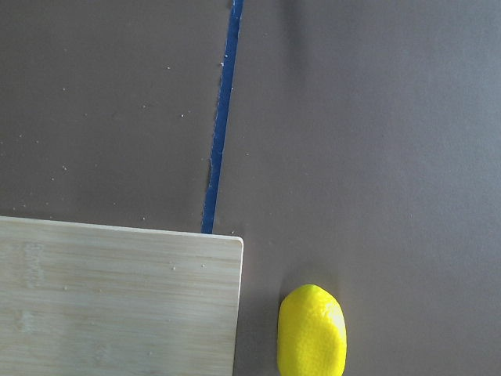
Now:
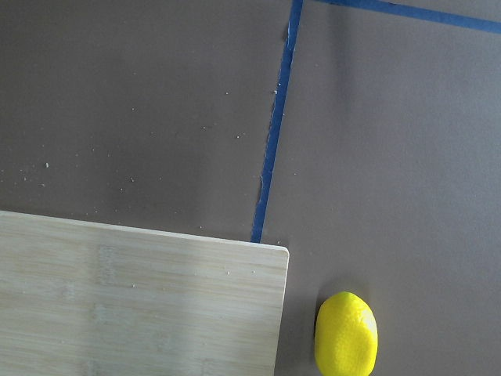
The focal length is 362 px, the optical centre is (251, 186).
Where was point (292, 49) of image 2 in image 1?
[238, 18]
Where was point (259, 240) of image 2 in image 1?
[211, 230]
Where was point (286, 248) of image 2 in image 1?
[240, 238]
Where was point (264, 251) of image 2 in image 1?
[214, 242]
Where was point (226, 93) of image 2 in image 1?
[167, 68]
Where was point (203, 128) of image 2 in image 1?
[142, 106]
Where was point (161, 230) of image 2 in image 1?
[99, 224]
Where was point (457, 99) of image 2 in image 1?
[422, 66]
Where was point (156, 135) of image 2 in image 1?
[91, 117]
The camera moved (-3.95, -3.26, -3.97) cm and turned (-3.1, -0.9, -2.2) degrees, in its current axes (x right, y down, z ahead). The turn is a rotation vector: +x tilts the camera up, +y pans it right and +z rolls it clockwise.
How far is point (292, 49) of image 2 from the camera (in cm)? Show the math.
Match in image 1: (238, 18)
Lens distortion: small
Corrected for the turn = (238, 18) rotated by (3.1, 0.9, 2.2) degrees = (250, -7)
Parallax in y = -7 - 49 = -56 px
Pixels from centre = -7 - 186 = -193 px
Depth = (focal length × move down - pixels from centre × move ahead) / parallax = (362 × (-3.26) - (-193) × (-3.97)) / (-56) = (-1180.12 - 766.21) / (-56) = -1946.33 / (-56) = 34.8 cm
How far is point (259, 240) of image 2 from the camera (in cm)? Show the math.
Match in image 1: (211, 230)
Lens distortion: small
Corrected for the turn = (211, 230) rotated by (3.1, 0.9, 2.2) degrees = (216, 209)
Parallax in x = 216 - 259 = -43 px
Pixels from centre = 216 - 251 = -35 px
Depth = (focal length × move right - pixels from centre × move ahead) / parallax = (362 × (-3.95) - (-35) × (-3.97)) / (-43) = (-1429.9 - 138.95) / (-43) = -1568.85 / (-43) = 36.5 cm
